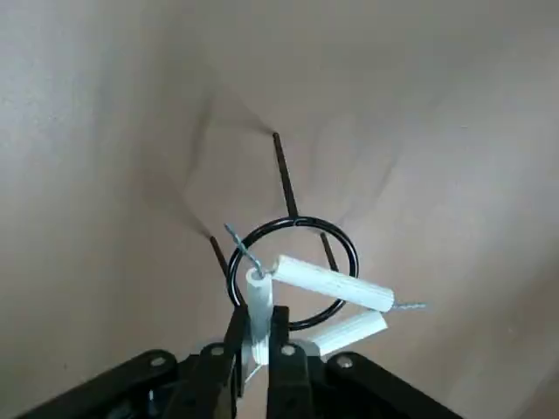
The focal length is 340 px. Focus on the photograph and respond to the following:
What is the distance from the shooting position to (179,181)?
298 millimetres

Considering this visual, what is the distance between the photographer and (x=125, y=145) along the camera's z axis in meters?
0.28

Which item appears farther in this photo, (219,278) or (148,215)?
(219,278)

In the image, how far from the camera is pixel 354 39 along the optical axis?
27.3cm

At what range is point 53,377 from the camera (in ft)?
1.19

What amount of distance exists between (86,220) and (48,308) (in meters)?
0.11

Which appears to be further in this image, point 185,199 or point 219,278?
point 219,278

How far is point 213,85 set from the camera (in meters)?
0.27

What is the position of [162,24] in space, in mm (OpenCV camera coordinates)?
(-88, -140, 249)

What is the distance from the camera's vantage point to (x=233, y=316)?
0.450ft

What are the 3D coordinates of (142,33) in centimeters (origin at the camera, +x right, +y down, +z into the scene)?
(-10.3, -13.4, 24.9)

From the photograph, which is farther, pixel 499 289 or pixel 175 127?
pixel 499 289

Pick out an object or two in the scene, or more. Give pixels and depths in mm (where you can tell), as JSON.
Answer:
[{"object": "thin black wire tripod", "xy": [295, 220]}, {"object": "white triangular clay triangle", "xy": [332, 283], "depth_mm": 143}]

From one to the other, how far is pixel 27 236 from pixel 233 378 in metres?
0.28

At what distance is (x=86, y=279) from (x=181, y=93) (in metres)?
0.20

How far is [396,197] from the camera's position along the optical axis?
1.109ft

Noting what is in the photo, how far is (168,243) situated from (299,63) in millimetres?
198

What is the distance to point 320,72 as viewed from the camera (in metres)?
0.28
